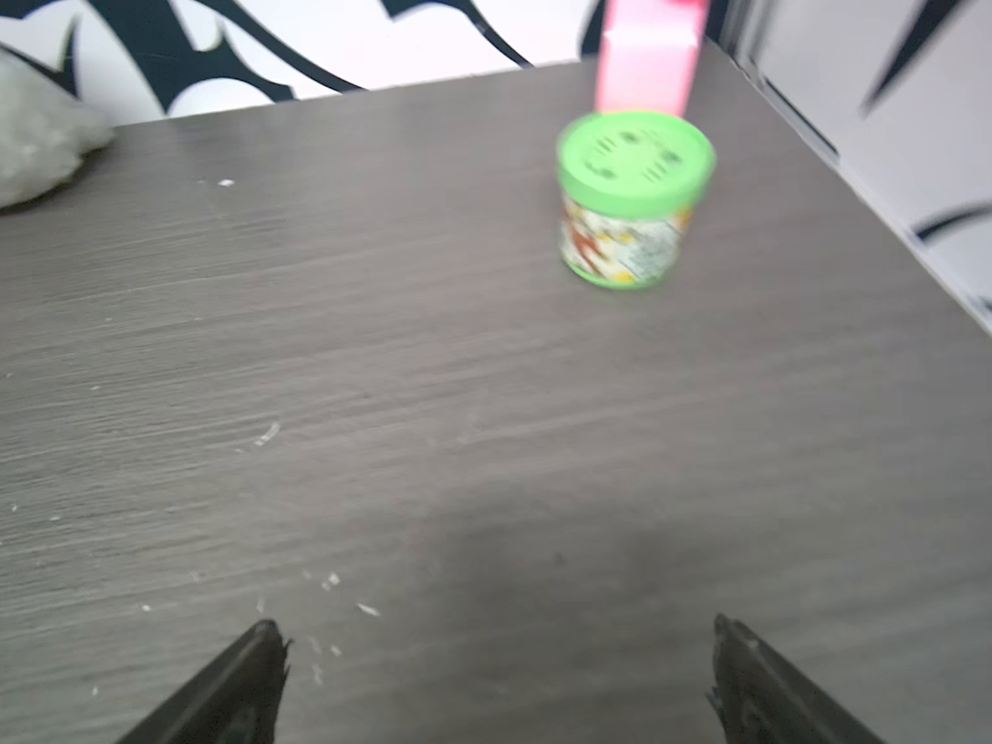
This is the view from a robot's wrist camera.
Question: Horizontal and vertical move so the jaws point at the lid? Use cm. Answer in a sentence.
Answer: To aim the arm at the lid, jog it 5.5cm to the right and 8.7cm up.

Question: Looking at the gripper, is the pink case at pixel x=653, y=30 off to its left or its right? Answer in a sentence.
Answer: To reach the pink case at pixel x=653, y=30, the hand has to go right.

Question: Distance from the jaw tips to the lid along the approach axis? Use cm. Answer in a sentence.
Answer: To be level with the lid, the gripper must still advance 16.1cm.

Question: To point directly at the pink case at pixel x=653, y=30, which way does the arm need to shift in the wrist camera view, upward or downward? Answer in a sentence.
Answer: In image space, the end effector points at the pink case at pixel x=653, y=30 after moving up.

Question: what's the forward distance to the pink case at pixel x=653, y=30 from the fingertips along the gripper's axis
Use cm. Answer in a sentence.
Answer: The fingertips would draw even with the pink case at pixel x=653, y=30 after a forward move of 19.5cm.

